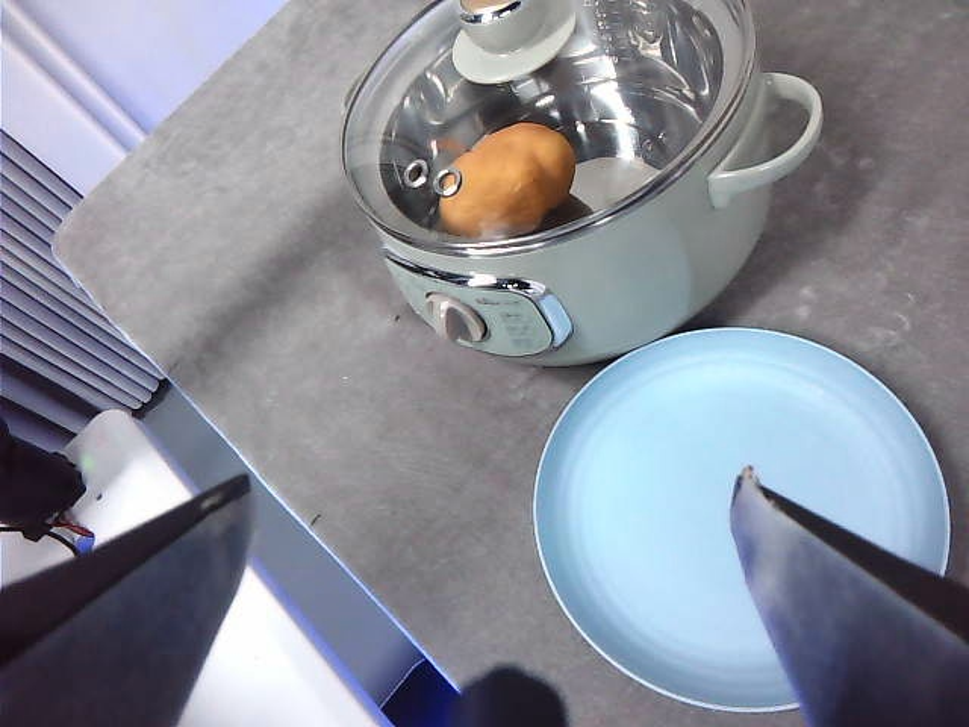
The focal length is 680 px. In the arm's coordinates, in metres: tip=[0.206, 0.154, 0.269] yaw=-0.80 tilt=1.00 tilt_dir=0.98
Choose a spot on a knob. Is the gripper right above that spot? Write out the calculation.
Knob: pixel (456, 321)
Where the gripper would land: (646, 698)
Gap right in the image: about -0.075 m
Gap up in the image: about 0.182 m
Image right, in the arm's axes = (cos(yaw), sin(yaw)) = (cos(-0.80), sin(-0.80)) = (0.697, -0.717)
Image up, in the arm's axes = (-sin(yaw), cos(yaw)) = (0.717, 0.697)
Move = gap right * image right + gap up * image up = -0.075 * (0.697, -0.717) + 0.182 * (0.717, 0.697) = (0.078, 0.181) m
Goal = tip + move = (0.206, 0.154) + (0.078, 0.181) = (0.284, 0.335) m
Distance to move = sqrt(0.078^2 + 0.181^2) = 0.197 m
Lined up (within 0.02 m)? 0.197 >= 0.02, so no
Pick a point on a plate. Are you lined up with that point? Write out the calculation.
Plate: pixel (644, 455)
Where the gripper would land: (646, 698)
Gap right in the image: about 0.014 m
Gap up in the image: about 0.125 m
Image right, in the arm's axes = (cos(yaw), sin(yaw)) = (cos(-0.80), sin(-0.80)) = (0.697, -0.717)
Image up, in the arm's axes = (-sin(yaw), cos(yaw)) = (0.717, 0.697)
Move = gap right * image right + gap up * image up = 0.014 * (0.697, -0.717) + 0.125 * (0.717, 0.697) = (0.099, 0.077) m
Goal = tip + move = (0.206, 0.154) + (0.099, 0.077) = (0.305, 0.231) m
Distance to move = sqrt(0.099^2 + 0.077^2) = 0.125 m
Lined up (within 0.02 m)? 0.125 >= 0.02, so no
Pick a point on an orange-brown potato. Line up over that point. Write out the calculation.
Orange-brown potato: pixel (520, 170)
Where the gripper would land: (646, 698)
Gap right in the image: about -0.031 m
Gap up in the image: about 0.268 m
Image right, in the arm's axes = (cos(yaw), sin(yaw)) = (cos(-0.80), sin(-0.80)) = (0.697, -0.717)
Image up, in the arm's axes = (-sin(yaw), cos(yaw)) = (0.717, 0.697)
Move = gap right * image right + gap up * image up = -0.031 * (0.697, -0.717) + 0.268 * (0.717, 0.697) = (0.171, 0.209) m
Goal = tip + move = (0.206, 0.154) + (0.171, 0.209) = (0.377, 0.363) m
Distance to move = sqrt(0.171^2 + 0.209^2) = 0.270 m
Lined up already (within 0.02 m)? 0.270 >= 0.02, so no
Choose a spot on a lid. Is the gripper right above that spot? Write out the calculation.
Lid: pixel (644, 84)
Where the gripper would land: (646, 698)
Gap right in the image: about 0.049 m
Gap up in the image: about 0.349 m
Image right, in the arm's axes = (cos(yaw), sin(yaw)) = (cos(-0.80), sin(-0.80)) = (0.697, -0.717)
Image up, in the arm's axes = (-sin(yaw), cos(yaw)) = (0.717, 0.697)
Move = gap right * image right + gap up * image up = 0.049 * (0.697, -0.717) + 0.349 * (0.717, 0.697) = (0.284, 0.208) m
Goal = tip + move = (0.206, 0.154) + (0.284, 0.208) = (0.490, 0.362) m
Distance to move = sqrt(0.284^2 + 0.208^2) = 0.352 m
Lined up (within 0.02 m)? 0.352 >= 0.02, so no
